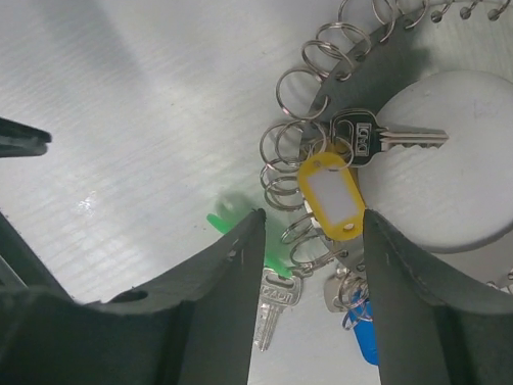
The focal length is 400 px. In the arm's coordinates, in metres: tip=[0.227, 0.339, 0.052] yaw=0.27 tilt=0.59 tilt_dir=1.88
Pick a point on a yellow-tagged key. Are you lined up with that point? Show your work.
Yellow-tagged key: at (326, 181)
Where the gripper would land: (315, 197)
Offset right in the picture ≈ 0.005 m
Offset up in the picture ≈ 0.008 m
Picture right, in the arm's axes = (cos(yaw), sin(yaw)) = (cos(0.27), sin(0.27)) = (0.964, 0.267)
Picture up, in the arm's axes = (-sin(yaw), cos(yaw)) = (-0.267, 0.964)
Move = offset right × picture right + offset up × picture up = 0.005 × (0.964, 0.267) + 0.008 × (-0.267, 0.964) = (0.003, 0.009) m
New position = tip + move = (0.227, 0.339) + (0.003, 0.009) = (0.230, 0.348) m
Distance to move = √(0.003² + 0.009²) = 0.009 m
Lined up (within 0.02 m)? 0.009 < 0.02, so yes
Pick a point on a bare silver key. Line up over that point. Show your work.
Bare silver key: at (280, 293)
Where the gripper would land: (315, 197)
Offset right in the picture ≈ -0.018 m
Offset up in the picture ≈ -0.059 m
Picture right, in the arm's axes = (cos(yaw), sin(yaw)) = (cos(0.27), sin(0.27)) = (0.964, 0.267)
Picture up, in the arm's axes = (-sin(yaw), cos(yaw)) = (-0.267, 0.964)
Move = offset right × picture right + offset up × picture up = -0.018 × (0.964, 0.267) + (-0.059) × (-0.267, 0.964) = (-0.002, -0.062) m
New position = tip + move = (0.227, 0.339) + (-0.002, -0.062) = (0.225, 0.277) m
Distance to move = √((-0.002)² + (-0.062)²) = 0.062 m
Lined up already (within 0.02 m)? 0.062 ≥ 0.02, so no
